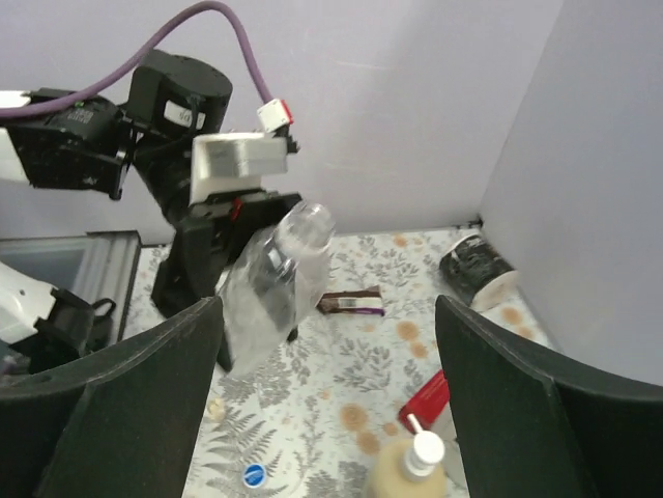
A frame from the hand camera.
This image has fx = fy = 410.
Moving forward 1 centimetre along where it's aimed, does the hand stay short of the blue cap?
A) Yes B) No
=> A)
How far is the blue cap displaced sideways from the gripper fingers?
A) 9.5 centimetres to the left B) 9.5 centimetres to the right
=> A)
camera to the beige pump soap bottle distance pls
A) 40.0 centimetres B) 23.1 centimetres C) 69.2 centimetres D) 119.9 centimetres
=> A)
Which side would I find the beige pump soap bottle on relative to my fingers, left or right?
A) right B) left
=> A)
